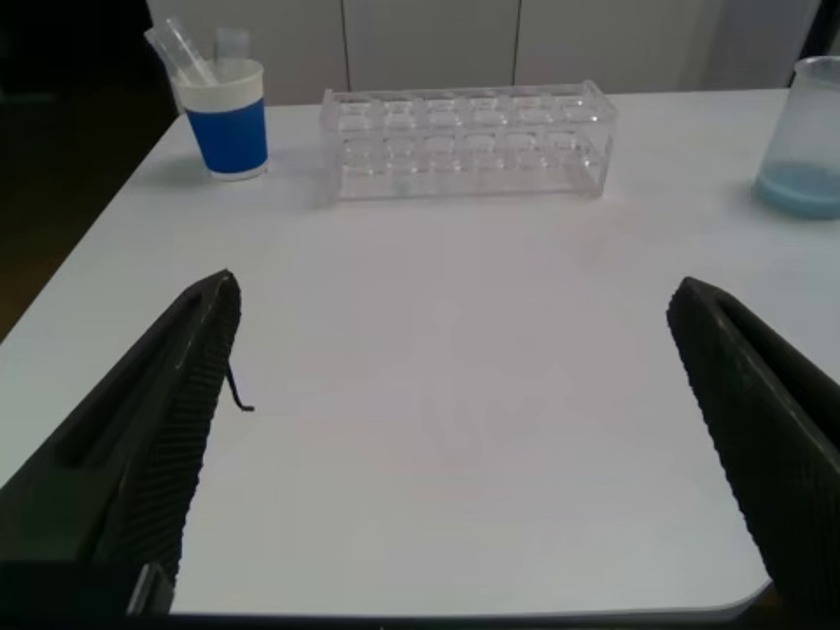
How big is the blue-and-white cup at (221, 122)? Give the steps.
Physical size ≈ 10.4 cm
Opposite edges: (217, 63), (225, 178)
Size in the image = sqrt((225 - 217)^2 + (178 - 63)^2) = 115 px
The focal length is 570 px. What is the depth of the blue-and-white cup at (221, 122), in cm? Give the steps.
Distance = focal length * physical size / size in the image = 570 * 10.4 / 115 = 51.5 cm
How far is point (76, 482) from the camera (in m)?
0.07
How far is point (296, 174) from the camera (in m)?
0.54
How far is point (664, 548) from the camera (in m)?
0.25
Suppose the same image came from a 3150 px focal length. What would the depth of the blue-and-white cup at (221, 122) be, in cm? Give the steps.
Distance = focal length * physical size / size in the image = 3150 * 10.4 / 115 = 284.9 cm
